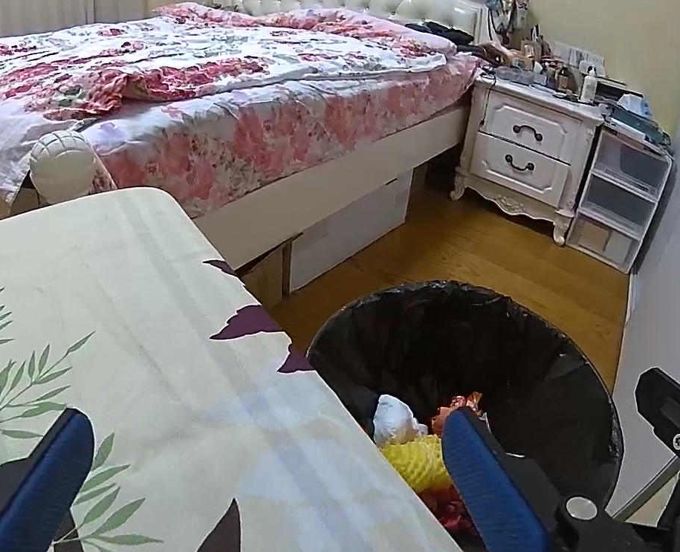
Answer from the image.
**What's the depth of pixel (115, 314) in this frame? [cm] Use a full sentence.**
From where the picture was taken, pixel (115, 314) is about 25 centimeters away.

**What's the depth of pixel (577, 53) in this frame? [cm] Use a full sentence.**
From where the picture was taken, pixel (577, 53) is about 171 centimeters away.

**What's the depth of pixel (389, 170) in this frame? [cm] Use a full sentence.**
From where the picture was taken, pixel (389, 170) is about 138 centimeters away.

